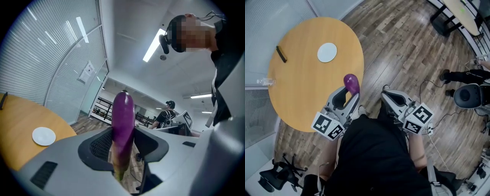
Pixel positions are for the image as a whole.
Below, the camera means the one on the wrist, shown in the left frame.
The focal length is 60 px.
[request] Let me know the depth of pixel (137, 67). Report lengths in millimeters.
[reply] 2490 mm.
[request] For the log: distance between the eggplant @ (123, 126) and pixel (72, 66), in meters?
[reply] 1.255 m.
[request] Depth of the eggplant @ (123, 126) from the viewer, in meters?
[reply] 0.095 m.
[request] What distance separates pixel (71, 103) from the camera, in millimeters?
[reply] 1109 mm.
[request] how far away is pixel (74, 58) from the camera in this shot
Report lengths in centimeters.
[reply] 70.8 cm.
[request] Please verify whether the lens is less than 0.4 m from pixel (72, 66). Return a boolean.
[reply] False
